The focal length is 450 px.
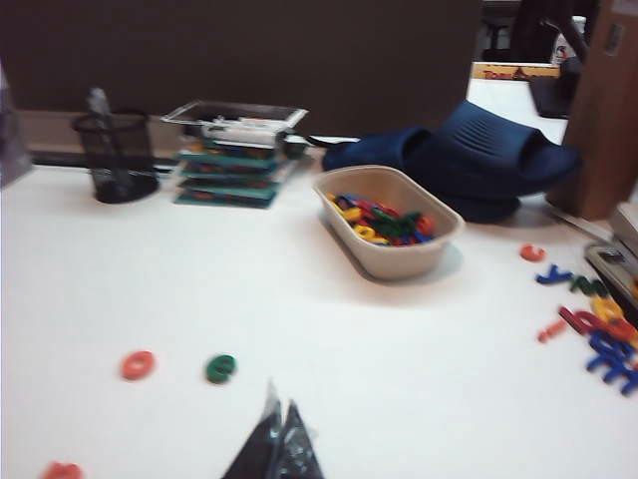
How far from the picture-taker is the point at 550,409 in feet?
1.026

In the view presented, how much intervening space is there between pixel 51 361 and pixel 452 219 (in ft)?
1.213

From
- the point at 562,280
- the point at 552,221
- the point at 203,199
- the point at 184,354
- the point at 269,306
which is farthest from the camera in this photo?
the point at 203,199

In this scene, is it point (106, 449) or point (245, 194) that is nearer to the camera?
point (106, 449)

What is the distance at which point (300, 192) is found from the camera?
0.610m

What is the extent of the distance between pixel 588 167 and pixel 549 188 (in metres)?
0.066

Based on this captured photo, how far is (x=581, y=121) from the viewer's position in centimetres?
51.1

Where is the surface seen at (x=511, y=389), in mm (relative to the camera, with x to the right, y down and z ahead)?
(134, 109, 327)

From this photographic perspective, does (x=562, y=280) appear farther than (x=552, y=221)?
No

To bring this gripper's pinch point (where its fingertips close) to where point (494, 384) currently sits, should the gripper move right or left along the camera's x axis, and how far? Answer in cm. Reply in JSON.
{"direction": "right", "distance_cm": 13.3}

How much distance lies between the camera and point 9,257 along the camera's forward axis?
1.577ft

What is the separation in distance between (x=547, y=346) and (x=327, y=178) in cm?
29.4

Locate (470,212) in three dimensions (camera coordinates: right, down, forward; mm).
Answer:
(169, -30, 528)

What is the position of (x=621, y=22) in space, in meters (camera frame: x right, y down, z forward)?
(0.293, -0.213, 0.447)

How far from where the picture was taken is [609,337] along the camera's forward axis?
0.365 meters

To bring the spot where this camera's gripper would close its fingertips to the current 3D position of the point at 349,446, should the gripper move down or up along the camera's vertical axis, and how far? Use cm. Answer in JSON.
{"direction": "down", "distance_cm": 9.5}

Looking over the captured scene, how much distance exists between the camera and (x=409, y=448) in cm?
28.8

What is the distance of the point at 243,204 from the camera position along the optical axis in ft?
1.911

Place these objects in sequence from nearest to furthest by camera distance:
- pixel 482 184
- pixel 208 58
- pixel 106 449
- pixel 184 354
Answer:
pixel 106 449 < pixel 184 354 < pixel 482 184 < pixel 208 58

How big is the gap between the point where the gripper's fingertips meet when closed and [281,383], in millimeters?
249

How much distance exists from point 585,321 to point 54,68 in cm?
82.1

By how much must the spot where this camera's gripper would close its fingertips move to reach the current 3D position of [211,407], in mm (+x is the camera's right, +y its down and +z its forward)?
(-69, 80, 220)

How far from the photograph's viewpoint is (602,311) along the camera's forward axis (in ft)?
1.277

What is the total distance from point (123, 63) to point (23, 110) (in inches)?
8.68

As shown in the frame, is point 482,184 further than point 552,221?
No

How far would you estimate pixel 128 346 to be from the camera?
36.8 cm

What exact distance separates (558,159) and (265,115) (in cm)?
38.5
